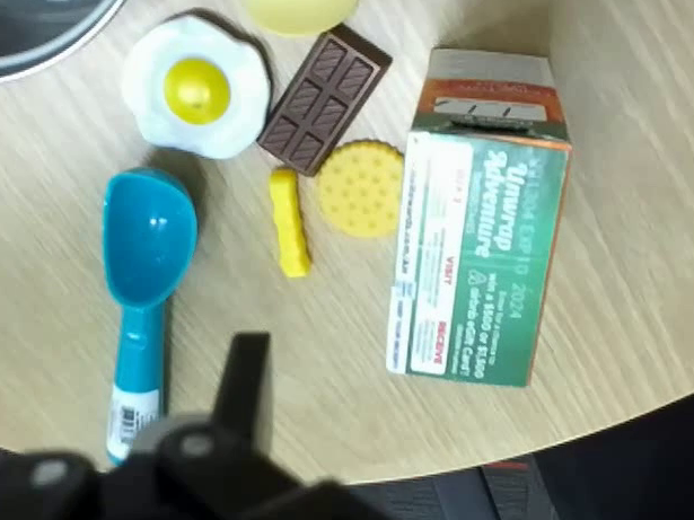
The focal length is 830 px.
the white fried egg seen at (199, 88) depth from viewpoint (centimeters) ... 37.1
the surface at (511, 47) z-depth (centimeters) ... 35.9
the yellow stick seen at (289, 225) depth estimate (centimeters) ... 39.6
